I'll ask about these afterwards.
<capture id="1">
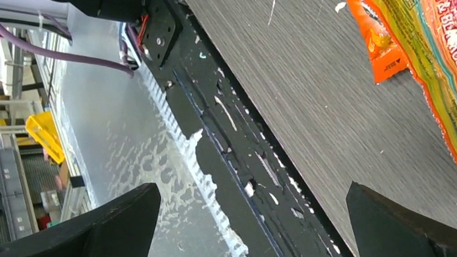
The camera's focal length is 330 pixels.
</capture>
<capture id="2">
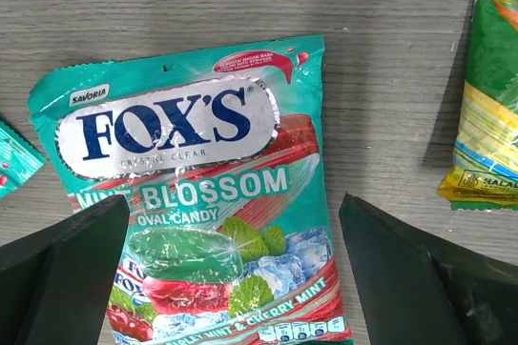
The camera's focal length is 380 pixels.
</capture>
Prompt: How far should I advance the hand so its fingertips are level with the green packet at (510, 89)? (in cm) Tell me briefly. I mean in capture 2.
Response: Around 2.3 cm to go.

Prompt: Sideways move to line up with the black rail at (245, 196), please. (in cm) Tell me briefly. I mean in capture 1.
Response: Best guess: 1.0 cm to the left.

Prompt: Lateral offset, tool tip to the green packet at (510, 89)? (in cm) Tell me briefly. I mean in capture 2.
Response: Probably 10.0 cm to the right.

